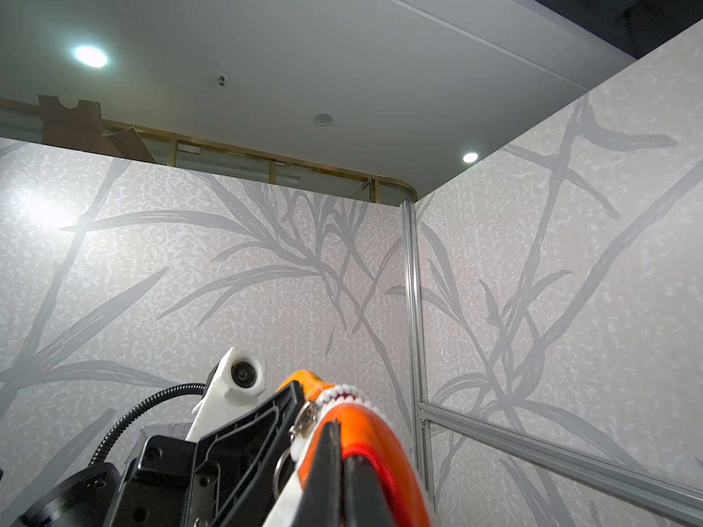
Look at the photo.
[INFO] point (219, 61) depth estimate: 171 cm
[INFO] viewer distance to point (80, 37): 154 cm
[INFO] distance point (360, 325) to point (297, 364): 19 cm
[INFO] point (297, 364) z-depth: 71 cm
